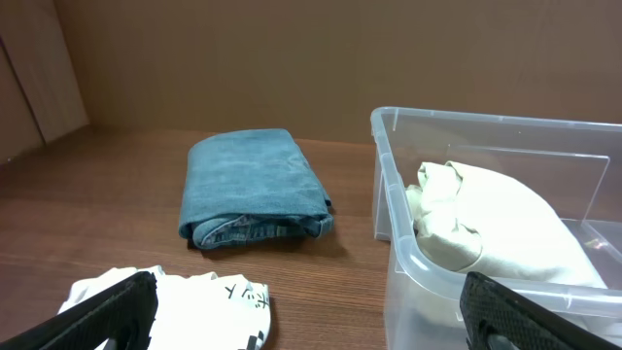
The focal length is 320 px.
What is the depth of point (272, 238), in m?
0.367
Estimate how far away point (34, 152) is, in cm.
52.5
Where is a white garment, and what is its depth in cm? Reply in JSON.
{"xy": [212, 315], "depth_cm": 24.3}
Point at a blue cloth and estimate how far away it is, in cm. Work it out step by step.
Pixel: (256, 197)
Edges: (183, 194), (317, 179)
Apparent size = √((317 - 183)² + (194 - 179)²) = 135 px
True size ≈ 16.3 cm
Depth = focal length · true size / apparent size = 320 · 16.3 / 135 = 38.6 cm
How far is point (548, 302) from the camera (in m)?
0.147
